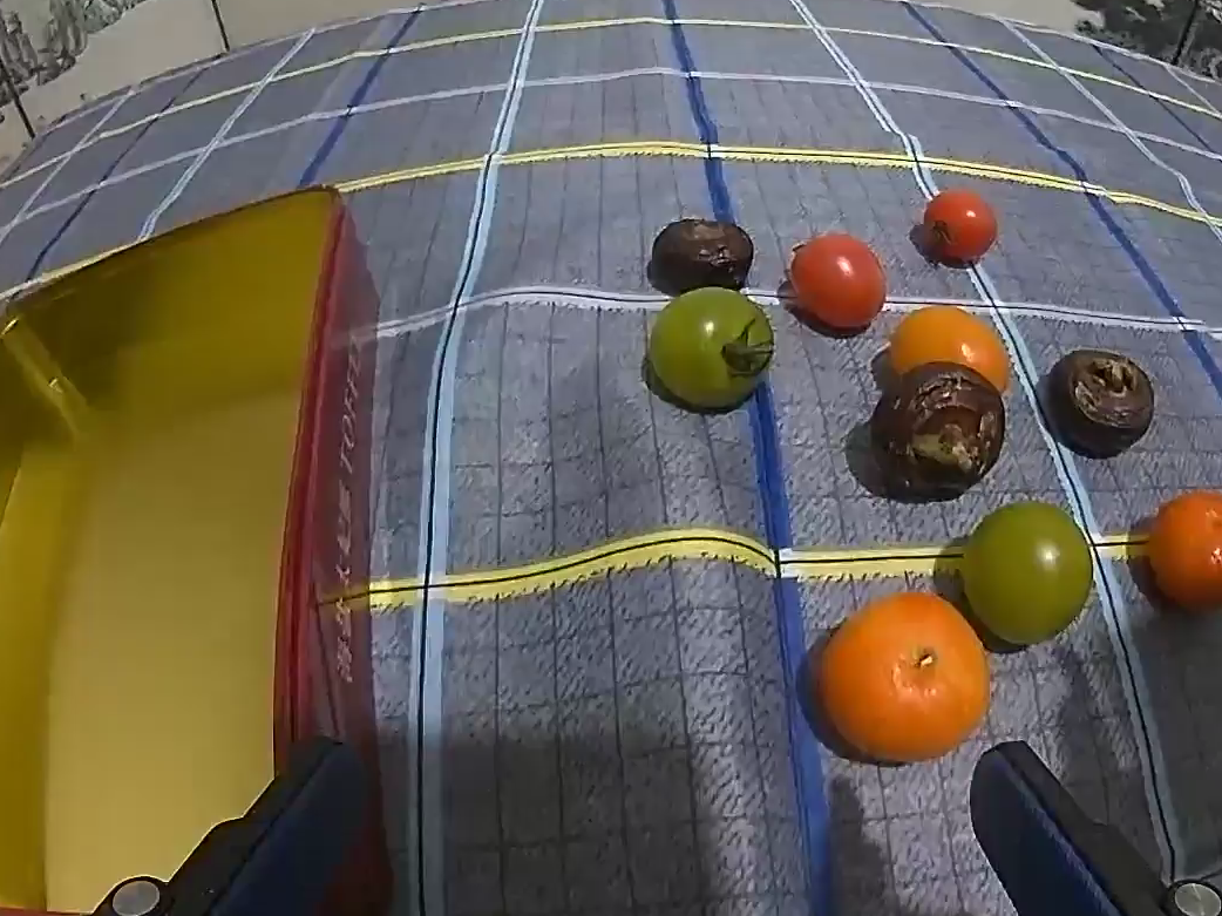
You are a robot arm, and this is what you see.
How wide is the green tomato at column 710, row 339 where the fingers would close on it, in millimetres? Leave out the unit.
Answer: 36
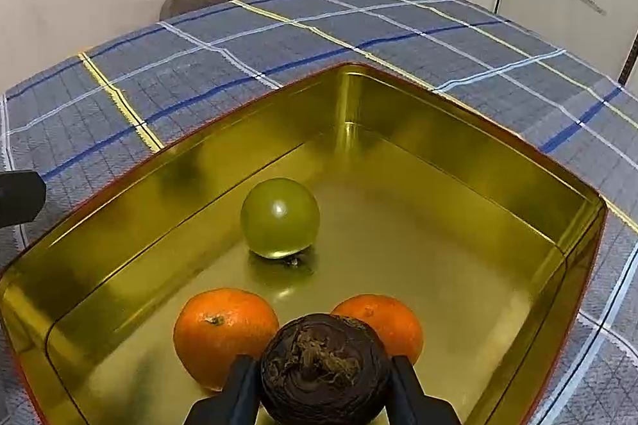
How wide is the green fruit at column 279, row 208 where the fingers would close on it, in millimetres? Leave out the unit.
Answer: 35
